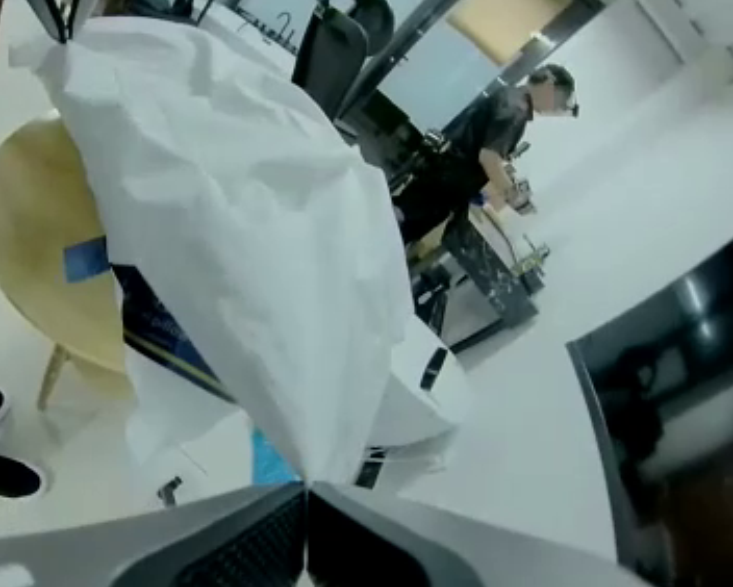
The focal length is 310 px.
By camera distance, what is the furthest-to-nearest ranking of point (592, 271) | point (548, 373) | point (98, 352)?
point (592, 271)
point (548, 373)
point (98, 352)

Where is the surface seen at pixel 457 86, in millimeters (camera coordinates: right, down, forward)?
(784, -1700, 2402)

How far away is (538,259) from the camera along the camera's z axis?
1549mm

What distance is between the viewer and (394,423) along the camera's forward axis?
1025 mm

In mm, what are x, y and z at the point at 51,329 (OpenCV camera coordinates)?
(-307, 28, 215)

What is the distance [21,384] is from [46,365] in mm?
95

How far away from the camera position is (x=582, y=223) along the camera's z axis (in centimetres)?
161.4

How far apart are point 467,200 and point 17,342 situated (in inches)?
77.85

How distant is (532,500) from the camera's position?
66.0cm

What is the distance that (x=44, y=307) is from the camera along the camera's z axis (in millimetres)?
217

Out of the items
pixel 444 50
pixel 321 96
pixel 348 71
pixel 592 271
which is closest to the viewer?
pixel 348 71

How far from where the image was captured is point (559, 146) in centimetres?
192.2

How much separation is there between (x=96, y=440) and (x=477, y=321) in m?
1.652

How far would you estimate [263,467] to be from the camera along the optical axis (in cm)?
92.1

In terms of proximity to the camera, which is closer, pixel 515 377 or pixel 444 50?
pixel 515 377

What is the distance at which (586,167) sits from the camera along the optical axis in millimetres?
1852

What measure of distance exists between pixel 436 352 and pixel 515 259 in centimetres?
86.2

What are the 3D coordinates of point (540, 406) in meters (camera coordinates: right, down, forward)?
(0.551, 0.337, 0.905)

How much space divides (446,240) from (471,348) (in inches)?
21.37

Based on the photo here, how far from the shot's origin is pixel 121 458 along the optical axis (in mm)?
644

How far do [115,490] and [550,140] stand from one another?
9.260 feet

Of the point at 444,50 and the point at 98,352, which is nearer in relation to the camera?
the point at 98,352

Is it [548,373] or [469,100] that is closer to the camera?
[548,373]
